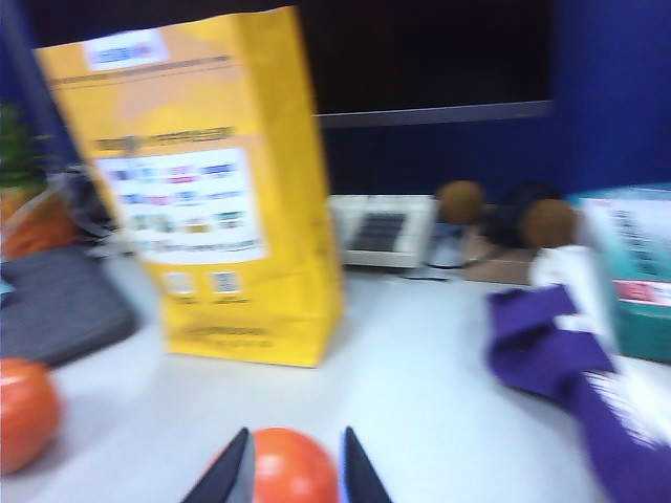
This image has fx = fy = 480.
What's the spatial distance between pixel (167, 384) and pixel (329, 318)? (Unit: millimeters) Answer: Around 153 millimeters.
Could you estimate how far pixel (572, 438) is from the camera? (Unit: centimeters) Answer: Around 32.4 centimeters.
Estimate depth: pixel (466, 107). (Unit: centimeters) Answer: Around 52.4 centimeters.
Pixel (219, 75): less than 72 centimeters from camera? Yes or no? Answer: Yes.
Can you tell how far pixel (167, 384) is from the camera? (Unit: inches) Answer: Around 16.4 inches.
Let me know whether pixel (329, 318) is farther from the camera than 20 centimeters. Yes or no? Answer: Yes.
